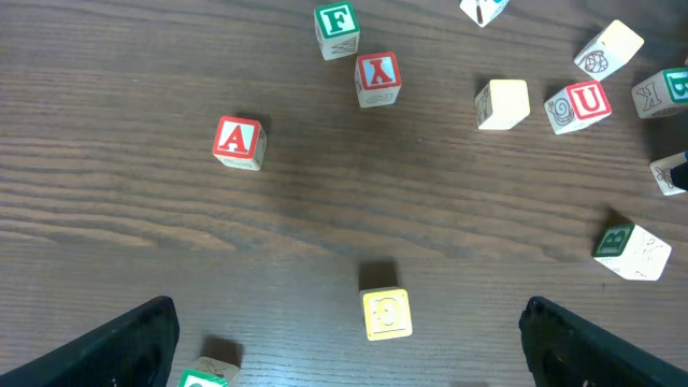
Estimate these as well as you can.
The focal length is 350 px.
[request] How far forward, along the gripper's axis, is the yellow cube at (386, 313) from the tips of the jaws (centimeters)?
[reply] I'd say 10.2 centimeters.
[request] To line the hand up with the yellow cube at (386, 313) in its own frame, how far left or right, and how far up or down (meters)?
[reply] To line the gripper up with the yellow cube at (386, 313) in its own frame, it should move 0.027 meters right and 0.101 meters down.
